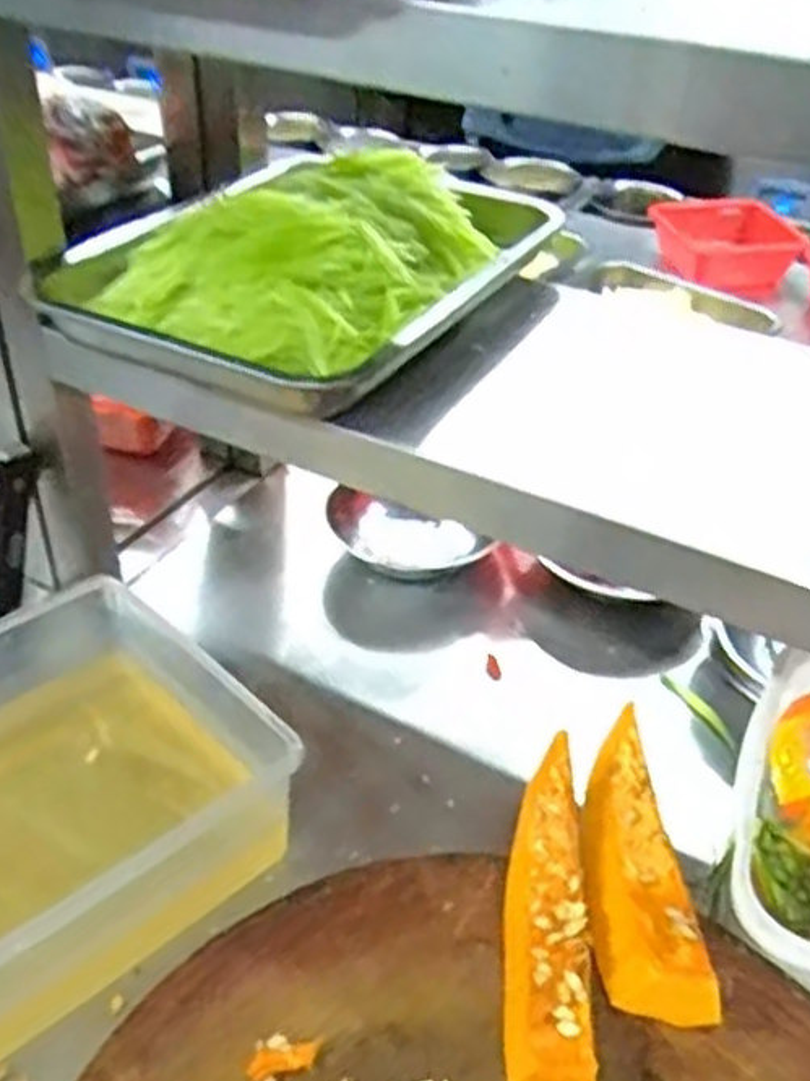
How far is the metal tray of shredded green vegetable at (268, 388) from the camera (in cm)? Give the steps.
Opposite edges: (39, 309), (561, 211)
True size ≈ 37.2 cm
Size in pixels = √((561 - 39)² + (309 - 211)²) = 531 px
Focal length ≈ 1060 px
Depth = focal length · true size / size in pixels = 1060 · 37.2 / 531 = 74.3 cm
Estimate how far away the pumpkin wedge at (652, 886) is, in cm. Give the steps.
Opposite edges: (622, 709), (720, 1024)
True size ≈ 17.3 cm
Size in pixels = √((720 - 622)² + (1024 - 709)²) = 330 px
Depth = focal length · true size / size in pixels = 1060 · 17.3 / 330 = 55.6 cm
